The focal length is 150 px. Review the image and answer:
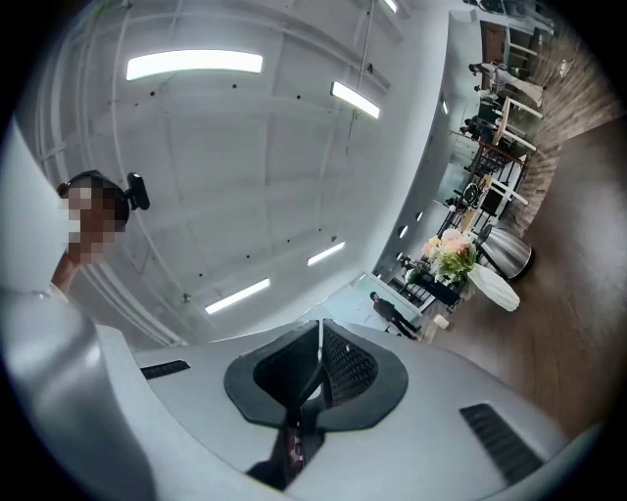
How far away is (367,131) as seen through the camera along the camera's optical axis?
2842mm

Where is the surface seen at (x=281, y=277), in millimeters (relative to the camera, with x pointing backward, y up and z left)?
(-3607, -686, 962)

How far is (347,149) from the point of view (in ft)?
9.573

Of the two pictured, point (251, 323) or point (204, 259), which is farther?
point (251, 323)

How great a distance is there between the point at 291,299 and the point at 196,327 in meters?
2.269

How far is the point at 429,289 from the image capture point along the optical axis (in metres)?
2.372

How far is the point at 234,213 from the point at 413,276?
132.76 inches

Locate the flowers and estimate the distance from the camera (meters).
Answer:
(452, 251), 0.338 meters

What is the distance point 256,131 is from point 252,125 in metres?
0.105

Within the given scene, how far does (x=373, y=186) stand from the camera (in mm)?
3556

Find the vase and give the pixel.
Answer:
[494,289]

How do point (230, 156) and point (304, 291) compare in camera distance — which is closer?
point (230, 156)

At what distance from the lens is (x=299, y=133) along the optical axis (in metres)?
2.158

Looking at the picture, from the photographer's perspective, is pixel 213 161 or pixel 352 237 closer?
pixel 213 161

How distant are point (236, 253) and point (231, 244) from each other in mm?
252

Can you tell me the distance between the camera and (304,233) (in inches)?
145.35

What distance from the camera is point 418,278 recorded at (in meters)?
2.432

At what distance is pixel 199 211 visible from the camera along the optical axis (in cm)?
183.4

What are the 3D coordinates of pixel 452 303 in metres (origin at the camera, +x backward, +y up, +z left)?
(-2.129, -1.001, -2.444)
